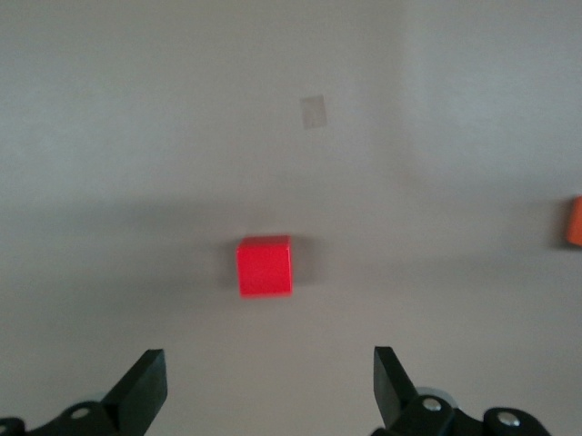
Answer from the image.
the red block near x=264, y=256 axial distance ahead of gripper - 15.8 centimetres.
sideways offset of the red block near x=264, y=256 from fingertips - 1.7 centimetres to the left.
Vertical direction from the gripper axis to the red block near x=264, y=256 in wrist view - Up.
